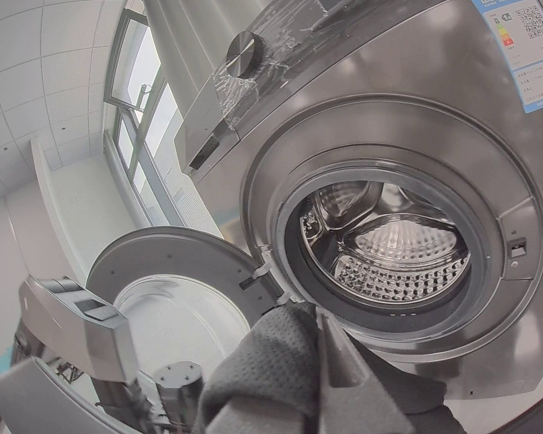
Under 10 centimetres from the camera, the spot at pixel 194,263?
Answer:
No
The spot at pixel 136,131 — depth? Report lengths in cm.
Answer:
240 centimetres.
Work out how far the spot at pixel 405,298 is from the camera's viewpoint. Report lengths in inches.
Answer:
Its depth is about 15 inches.
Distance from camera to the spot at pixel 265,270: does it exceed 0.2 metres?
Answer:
Yes
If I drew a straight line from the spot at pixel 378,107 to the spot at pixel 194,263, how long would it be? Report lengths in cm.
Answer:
Around 36 centimetres.
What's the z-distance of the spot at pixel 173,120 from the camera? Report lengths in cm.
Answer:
About 178 centimetres from the camera.
